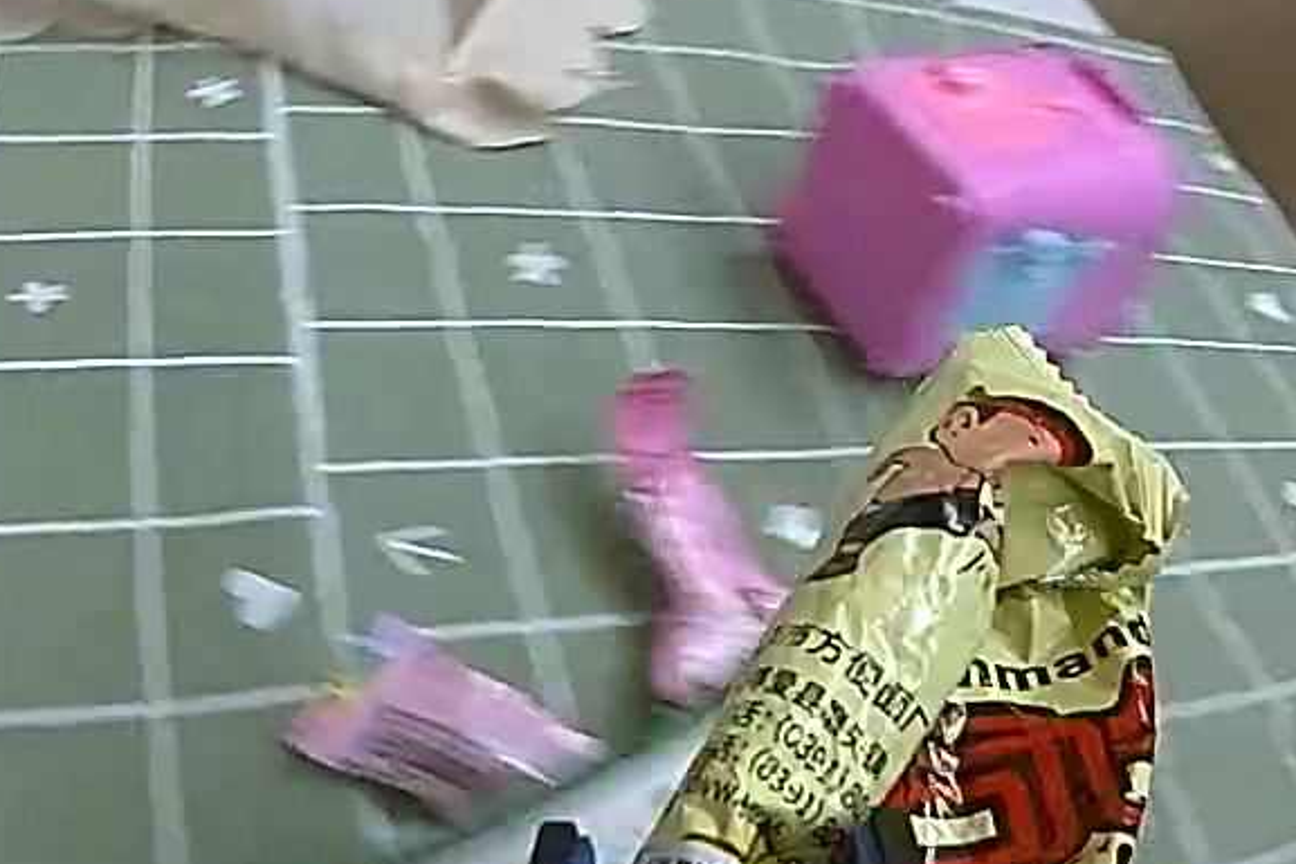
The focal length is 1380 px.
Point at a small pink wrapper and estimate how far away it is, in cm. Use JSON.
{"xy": [434, 723], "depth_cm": 26.4}
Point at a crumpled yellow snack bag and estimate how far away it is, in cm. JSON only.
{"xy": [904, 714], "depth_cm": 13.0}
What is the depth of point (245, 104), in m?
0.385
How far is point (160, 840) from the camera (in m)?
0.243
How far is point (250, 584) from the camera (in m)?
0.286
